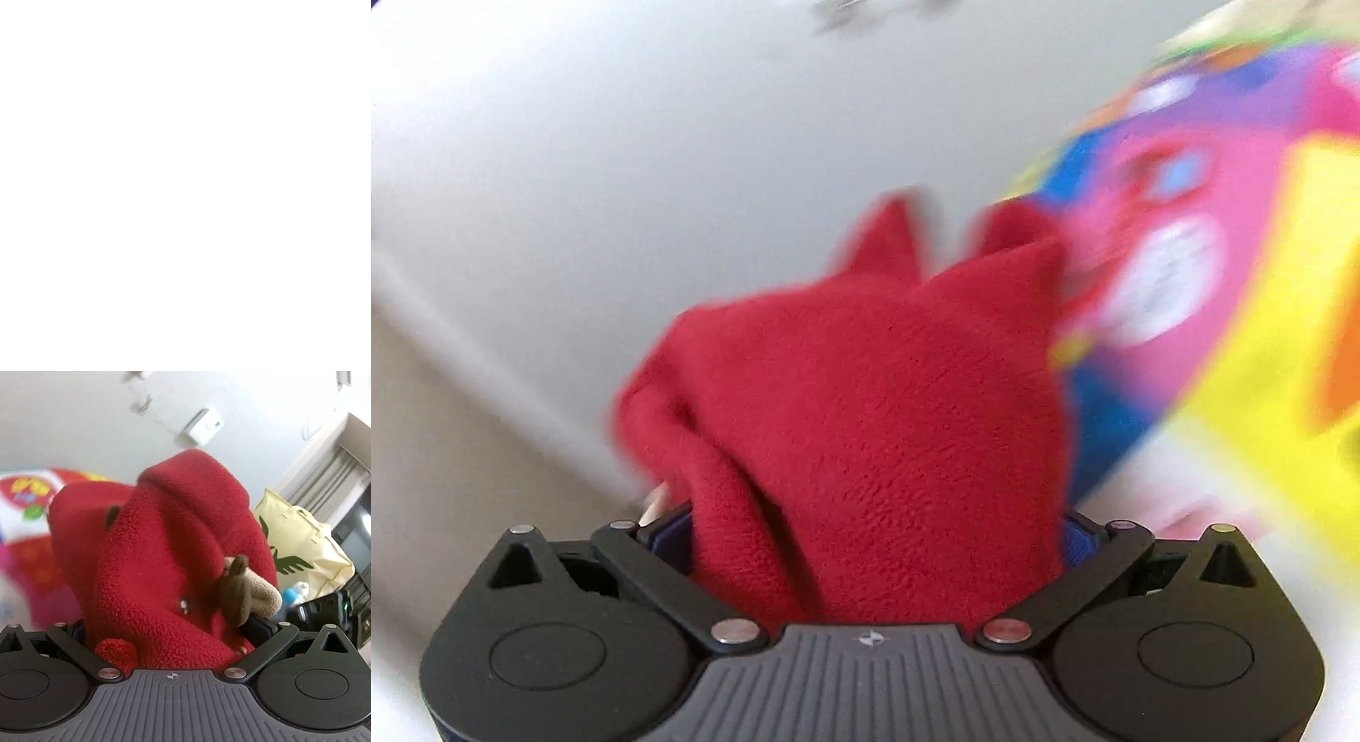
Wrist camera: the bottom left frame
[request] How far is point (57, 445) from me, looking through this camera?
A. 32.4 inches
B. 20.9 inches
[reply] B
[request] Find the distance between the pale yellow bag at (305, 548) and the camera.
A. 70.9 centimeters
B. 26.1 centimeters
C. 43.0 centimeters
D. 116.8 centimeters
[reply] A
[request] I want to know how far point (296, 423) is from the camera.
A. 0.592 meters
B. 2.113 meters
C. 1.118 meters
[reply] C
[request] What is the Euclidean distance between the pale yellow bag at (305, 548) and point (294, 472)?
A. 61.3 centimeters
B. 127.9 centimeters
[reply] B
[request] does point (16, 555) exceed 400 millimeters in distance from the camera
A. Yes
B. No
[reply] B
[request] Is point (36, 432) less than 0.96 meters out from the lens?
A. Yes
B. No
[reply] A
